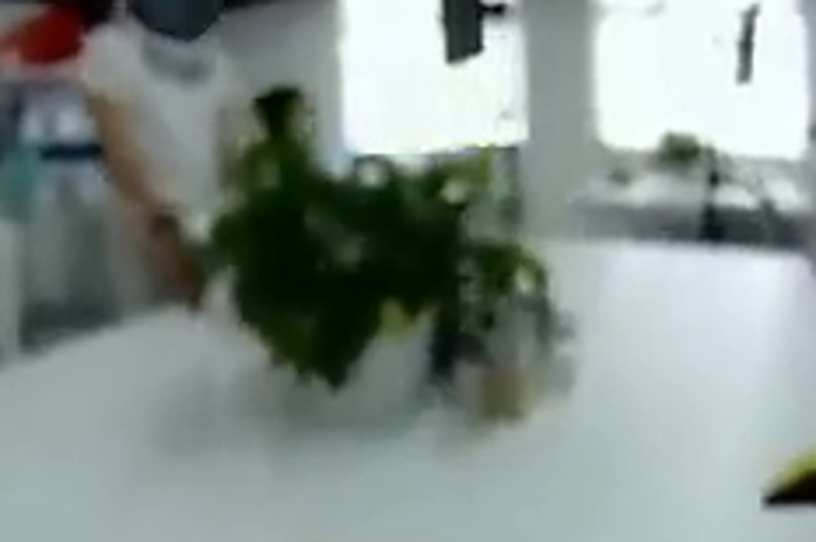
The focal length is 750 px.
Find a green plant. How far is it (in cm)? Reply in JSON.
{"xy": [337, 260], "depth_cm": 69.8}
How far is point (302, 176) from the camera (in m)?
0.77
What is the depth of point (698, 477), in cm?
62.1
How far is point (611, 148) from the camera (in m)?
4.94
